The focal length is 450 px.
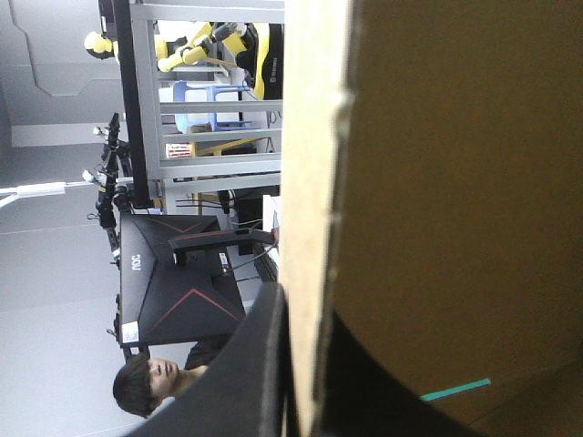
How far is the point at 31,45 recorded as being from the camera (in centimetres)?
479.4

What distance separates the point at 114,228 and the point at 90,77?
376.3cm

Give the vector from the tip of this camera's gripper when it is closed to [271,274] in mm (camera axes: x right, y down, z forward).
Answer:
(-61, 258, 1537)

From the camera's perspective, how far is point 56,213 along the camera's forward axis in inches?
148.47

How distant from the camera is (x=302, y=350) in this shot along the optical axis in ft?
0.277

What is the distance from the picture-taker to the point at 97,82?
508.3cm

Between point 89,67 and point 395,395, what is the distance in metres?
5.603

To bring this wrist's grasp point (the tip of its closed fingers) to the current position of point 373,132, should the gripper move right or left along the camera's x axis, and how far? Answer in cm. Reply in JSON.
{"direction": "right", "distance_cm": 2.7}

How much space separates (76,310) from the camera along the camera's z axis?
3032mm

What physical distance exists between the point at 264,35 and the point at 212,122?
0.809m

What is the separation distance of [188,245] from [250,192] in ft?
2.707

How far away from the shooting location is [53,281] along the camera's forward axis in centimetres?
320.6

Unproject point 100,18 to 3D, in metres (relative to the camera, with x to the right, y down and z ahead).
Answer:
(-1.975, -1.874, 4.797)

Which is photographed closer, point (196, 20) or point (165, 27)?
point (196, 20)

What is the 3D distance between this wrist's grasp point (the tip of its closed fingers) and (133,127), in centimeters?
162.2

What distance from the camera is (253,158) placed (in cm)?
195.7

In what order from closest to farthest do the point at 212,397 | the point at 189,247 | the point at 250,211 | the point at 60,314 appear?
the point at 212,397, the point at 189,247, the point at 250,211, the point at 60,314

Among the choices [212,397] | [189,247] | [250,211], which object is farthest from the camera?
[250,211]

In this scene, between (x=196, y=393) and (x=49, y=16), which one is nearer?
(x=196, y=393)

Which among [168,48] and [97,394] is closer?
[97,394]

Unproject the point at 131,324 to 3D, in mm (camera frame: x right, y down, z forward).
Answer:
(-454, 375, 1318)

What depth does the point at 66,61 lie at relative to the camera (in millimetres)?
4938

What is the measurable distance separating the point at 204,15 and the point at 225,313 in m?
1.021

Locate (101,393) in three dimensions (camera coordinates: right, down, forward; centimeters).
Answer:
(-106.9, 113.7, 261.0)

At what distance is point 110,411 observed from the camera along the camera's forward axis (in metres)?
2.538

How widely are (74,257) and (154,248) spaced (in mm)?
2167

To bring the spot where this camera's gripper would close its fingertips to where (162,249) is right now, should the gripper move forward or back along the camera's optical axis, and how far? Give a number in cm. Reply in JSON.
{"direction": "forward", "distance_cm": 146.3}
